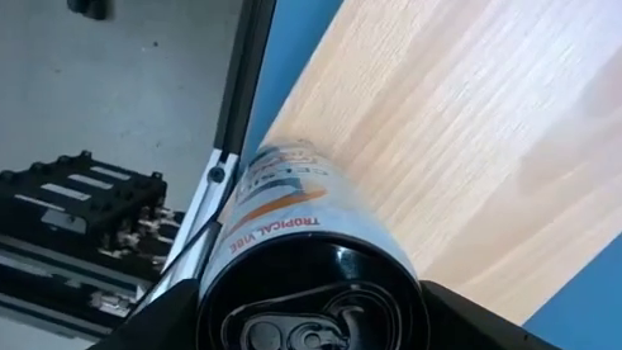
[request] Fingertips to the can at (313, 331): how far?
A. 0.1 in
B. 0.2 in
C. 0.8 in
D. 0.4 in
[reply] C
